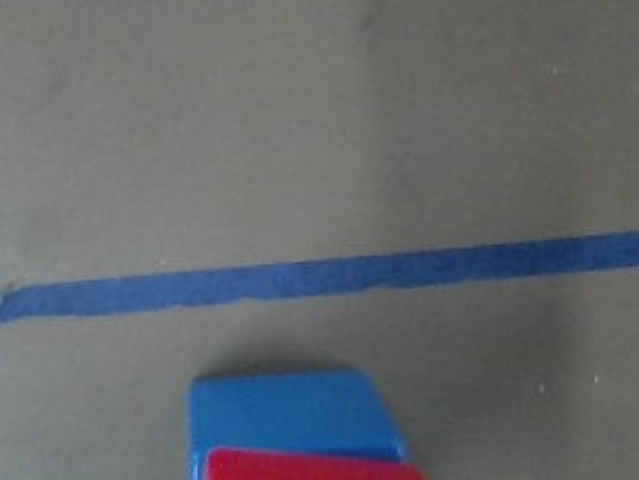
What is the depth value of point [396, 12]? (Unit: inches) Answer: around 10.4 inches
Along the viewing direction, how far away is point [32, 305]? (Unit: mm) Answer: around 269 millimeters
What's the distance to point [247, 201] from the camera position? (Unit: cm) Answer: around 27.0 centimeters
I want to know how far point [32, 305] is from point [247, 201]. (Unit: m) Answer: around 0.063 meters
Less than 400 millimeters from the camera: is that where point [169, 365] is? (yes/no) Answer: yes
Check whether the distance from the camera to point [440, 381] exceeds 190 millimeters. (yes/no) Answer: yes
